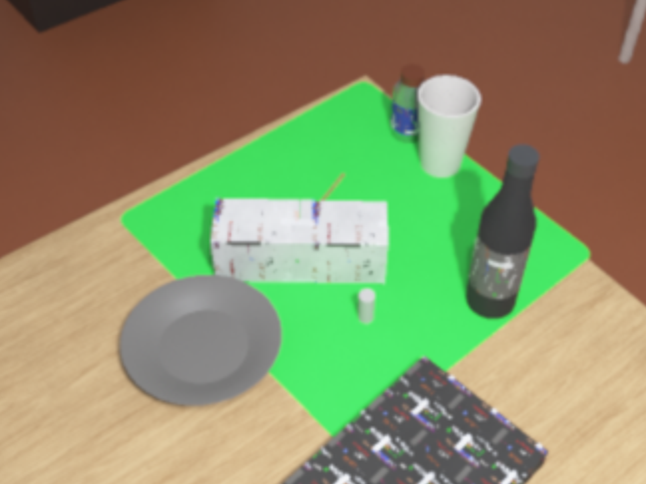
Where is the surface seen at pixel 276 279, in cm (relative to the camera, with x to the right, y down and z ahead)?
(-5.3, 4.4, 108.8)

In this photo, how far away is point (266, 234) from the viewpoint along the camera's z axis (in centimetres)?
104.5

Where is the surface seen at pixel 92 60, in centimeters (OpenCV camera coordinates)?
(-53.9, -42.6, 229.4)

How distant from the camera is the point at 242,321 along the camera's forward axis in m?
1.049

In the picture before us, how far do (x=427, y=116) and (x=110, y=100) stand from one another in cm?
124.6

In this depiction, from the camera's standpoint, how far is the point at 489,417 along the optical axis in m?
0.940

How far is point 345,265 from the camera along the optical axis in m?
1.066

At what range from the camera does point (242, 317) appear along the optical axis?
1.051 m

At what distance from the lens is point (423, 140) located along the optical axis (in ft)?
3.833

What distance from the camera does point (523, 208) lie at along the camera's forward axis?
3.062 ft

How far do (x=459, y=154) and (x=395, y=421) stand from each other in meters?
0.389

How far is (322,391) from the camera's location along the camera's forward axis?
3.266 ft

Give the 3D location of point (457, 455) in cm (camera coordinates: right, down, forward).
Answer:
(13.3, 21.1, 91.2)

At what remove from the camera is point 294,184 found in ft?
3.915
